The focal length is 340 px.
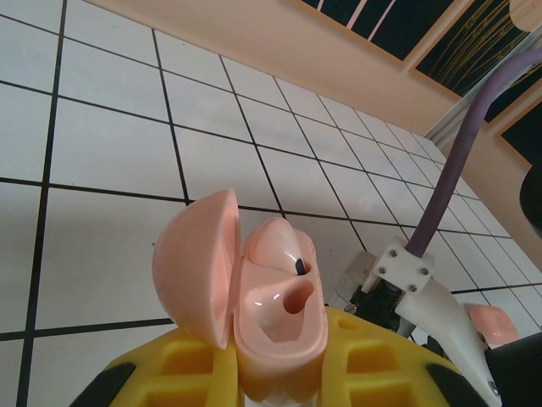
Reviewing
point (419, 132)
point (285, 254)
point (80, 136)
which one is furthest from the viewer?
point (419, 132)

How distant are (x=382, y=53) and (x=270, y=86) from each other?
0.876 ft

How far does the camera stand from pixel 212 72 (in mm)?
452

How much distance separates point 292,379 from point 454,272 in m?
0.454

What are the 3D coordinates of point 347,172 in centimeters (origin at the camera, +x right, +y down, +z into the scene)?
(11.0, -4.6, 47.1)

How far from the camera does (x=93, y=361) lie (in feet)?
0.564

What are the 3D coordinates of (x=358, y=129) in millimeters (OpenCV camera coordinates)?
(163, -139, 613)

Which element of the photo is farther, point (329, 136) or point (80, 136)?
point (329, 136)

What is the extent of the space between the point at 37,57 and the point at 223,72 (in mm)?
233

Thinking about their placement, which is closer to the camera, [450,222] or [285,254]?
[285,254]

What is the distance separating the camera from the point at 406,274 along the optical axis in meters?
0.138

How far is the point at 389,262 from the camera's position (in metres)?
0.140

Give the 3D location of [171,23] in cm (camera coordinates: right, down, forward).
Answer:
(-14.0, -26.0, 47.6)

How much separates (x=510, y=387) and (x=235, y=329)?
13.7 centimetres

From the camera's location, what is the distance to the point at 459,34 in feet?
2.184

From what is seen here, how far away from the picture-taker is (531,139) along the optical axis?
73.0 cm

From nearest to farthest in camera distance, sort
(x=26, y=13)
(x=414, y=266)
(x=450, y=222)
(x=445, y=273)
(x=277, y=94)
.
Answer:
(x=414, y=266), (x=26, y=13), (x=445, y=273), (x=277, y=94), (x=450, y=222)

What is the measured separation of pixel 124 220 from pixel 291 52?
0.465m

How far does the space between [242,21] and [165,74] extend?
0.649 ft

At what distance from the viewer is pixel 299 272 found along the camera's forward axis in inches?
3.38

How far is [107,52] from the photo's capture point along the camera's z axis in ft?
1.172

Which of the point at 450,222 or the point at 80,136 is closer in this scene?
the point at 80,136

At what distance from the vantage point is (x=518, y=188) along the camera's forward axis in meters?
0.736
